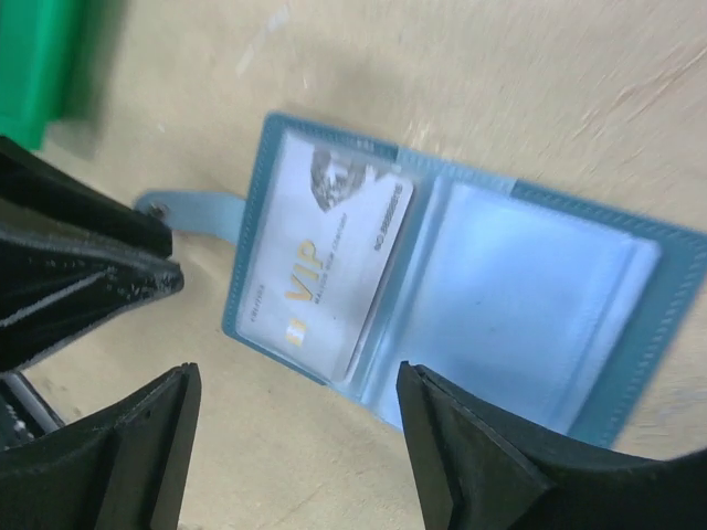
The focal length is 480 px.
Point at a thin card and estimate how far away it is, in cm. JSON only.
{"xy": [340, 193], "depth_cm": 18.1}
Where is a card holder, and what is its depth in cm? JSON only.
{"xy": [419, 260], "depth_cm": 17.0}
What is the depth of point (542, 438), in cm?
8.3
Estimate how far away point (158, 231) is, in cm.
21.4
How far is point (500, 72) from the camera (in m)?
0.16
